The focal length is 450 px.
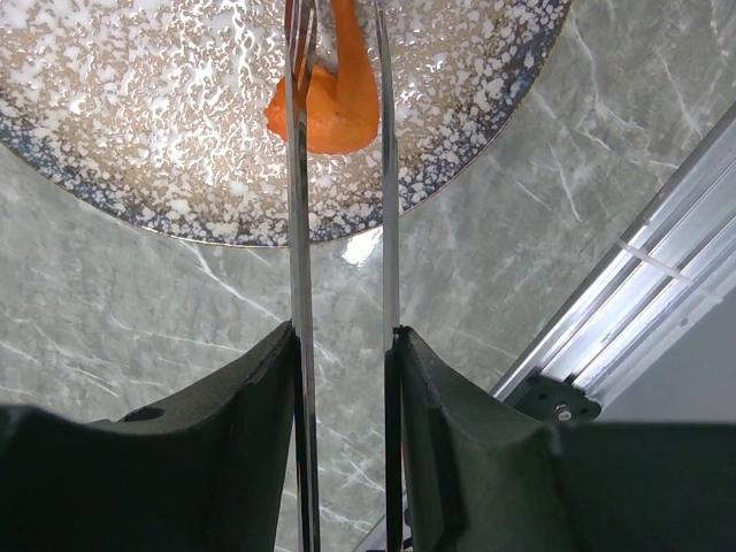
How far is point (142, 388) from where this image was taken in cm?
32.0

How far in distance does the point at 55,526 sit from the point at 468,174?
0.24m

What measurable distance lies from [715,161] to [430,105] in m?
0.17

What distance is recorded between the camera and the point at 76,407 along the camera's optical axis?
328 mm

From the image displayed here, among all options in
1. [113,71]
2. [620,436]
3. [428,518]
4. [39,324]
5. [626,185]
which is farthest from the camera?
[39,324]

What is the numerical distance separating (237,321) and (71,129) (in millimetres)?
139

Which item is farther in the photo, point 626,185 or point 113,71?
point 626,185

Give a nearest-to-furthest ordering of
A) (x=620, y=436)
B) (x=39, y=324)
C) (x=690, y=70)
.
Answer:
(x=620, y=436) → (x=690, y=70) → (x=39, y=324)

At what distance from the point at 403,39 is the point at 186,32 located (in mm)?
95

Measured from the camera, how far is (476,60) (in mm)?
205

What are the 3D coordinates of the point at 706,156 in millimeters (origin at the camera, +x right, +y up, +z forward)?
(188, 68, 246)

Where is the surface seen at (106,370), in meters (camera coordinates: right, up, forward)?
(-0.181, -0.064, 0.310)

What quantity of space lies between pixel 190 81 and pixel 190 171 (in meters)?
0.04

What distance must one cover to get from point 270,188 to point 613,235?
0.20 m

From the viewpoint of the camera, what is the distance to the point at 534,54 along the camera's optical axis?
0.643 feet

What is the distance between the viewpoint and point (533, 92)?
0.737 feet

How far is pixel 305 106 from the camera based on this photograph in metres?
0.20

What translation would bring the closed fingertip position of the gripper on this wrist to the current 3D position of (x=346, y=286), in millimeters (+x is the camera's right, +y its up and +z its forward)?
(-6, 13, 132)

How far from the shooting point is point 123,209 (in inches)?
8.80

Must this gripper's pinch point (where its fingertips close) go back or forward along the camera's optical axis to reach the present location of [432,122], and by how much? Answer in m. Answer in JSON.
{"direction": "forward", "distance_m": 0.070}

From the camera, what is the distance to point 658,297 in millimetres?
296

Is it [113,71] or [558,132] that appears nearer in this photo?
[113,71]

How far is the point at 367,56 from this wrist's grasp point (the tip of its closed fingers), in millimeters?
125

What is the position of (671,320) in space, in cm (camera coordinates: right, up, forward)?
(20.9, -2.8, 30.6)

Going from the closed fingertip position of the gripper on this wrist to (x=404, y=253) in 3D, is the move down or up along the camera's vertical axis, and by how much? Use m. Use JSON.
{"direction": "up", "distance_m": 0.033}

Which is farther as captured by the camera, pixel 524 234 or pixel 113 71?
pixel 524 234

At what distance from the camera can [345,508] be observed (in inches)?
16.31
